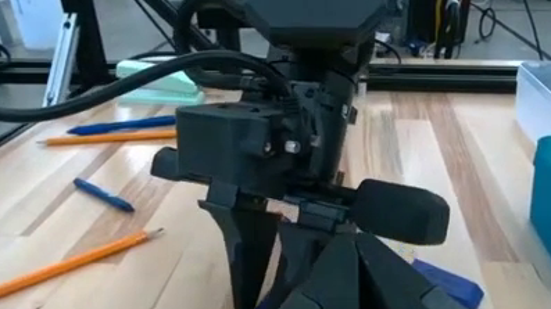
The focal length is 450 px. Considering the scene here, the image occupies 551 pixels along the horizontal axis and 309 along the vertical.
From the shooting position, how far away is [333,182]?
248mm

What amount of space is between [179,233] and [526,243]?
0.277 meters

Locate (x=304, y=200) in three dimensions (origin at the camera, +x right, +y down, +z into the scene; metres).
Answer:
(0.016, 0.024, 0.237)

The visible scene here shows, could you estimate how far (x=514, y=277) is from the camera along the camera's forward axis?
1.002 feet

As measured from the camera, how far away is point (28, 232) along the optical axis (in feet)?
1.260

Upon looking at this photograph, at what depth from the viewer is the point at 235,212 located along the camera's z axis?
0.799 feet

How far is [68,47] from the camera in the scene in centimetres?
66.7

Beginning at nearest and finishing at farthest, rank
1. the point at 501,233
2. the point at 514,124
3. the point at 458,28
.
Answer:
the point at 501,233, the point at 514,124, the point at 458,28

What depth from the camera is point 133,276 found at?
0.327 meters

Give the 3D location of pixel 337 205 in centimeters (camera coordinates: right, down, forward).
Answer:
(3.3, 2.7, 23.7)

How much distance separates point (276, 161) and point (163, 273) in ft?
0.534

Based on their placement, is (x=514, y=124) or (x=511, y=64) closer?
(x=514, y=124)

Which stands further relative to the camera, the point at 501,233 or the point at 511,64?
the point at 511,64

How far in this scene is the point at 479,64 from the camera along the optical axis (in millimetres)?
710

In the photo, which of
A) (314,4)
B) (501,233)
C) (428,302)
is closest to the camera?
(428,302)

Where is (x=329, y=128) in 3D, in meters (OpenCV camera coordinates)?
(0.028, -0.013, 0.230)

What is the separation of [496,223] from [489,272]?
65 mm

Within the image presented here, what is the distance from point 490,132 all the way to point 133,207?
405mm

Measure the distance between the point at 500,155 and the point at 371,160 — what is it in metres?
0.138

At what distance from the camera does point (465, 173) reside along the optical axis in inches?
17.32

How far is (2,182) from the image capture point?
46.4 centimetres

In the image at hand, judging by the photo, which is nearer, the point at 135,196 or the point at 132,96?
the point at 135,196

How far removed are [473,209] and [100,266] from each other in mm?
310
